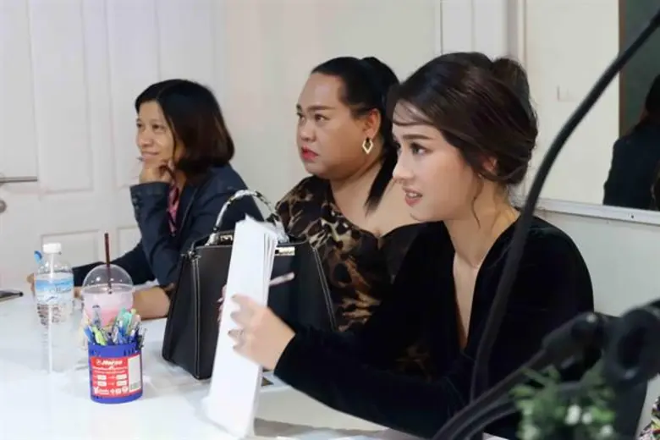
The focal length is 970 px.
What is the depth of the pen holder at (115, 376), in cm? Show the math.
Opposite edges: (115, 344), (115, 403)
True size ≈ 9.3 cm
Apparent size = 403 - 344 = 59 px
Distance from the camera = focal length · true size / apparent size = 970 · 9.3 / 59 = 152.9 cm
